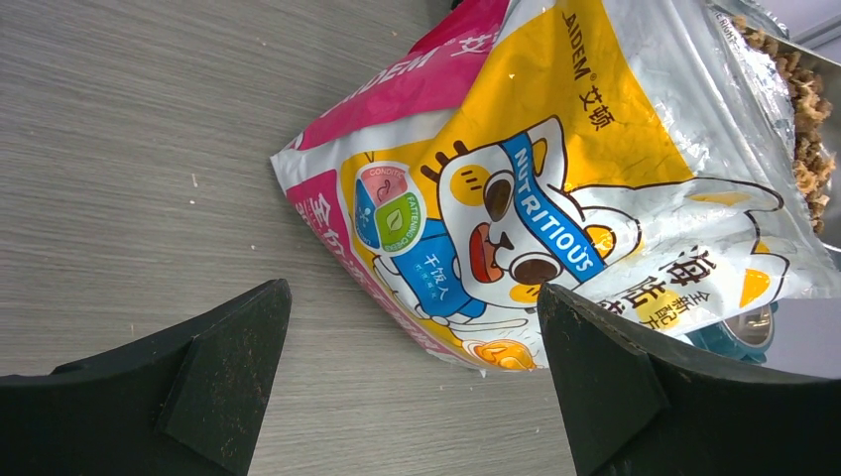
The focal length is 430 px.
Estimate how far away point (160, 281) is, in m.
0.305
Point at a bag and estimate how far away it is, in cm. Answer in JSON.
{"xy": [558, 153], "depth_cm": 17.7}
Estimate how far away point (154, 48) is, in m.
0.336
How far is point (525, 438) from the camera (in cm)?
43.5
